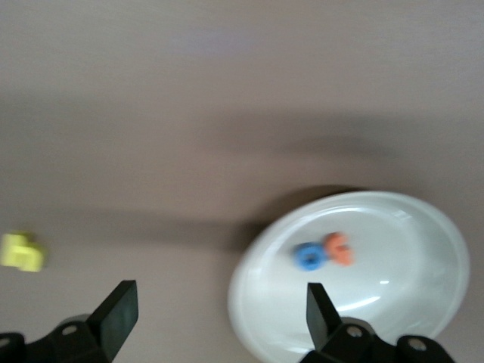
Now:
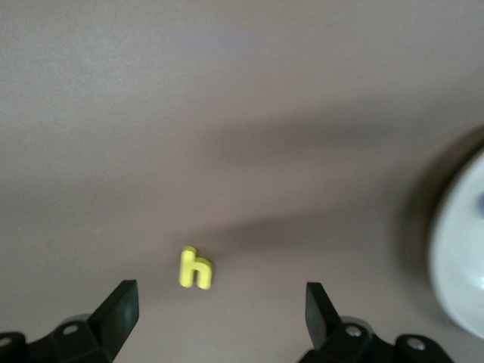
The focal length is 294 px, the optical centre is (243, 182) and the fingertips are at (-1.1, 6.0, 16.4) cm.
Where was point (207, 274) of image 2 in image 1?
[36, 258]
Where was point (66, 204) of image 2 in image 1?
out of view
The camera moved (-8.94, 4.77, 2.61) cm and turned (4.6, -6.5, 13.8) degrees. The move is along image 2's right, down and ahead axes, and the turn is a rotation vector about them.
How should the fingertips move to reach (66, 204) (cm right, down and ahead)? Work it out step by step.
In image 1: out of view, so can't triangulate
Depth ≈ 22.3 cm
Right of the camera ≈ -13.6 cm
Down from the camera ≈ 1.7 cm
From the fingertips = (right, down, depth) - fingertips = (-13.6, 1.7, 22.3) - (-1.1, 6.0, 16.4) = (-12.5, -4.3, 5.9) cm
Between the fingers? no
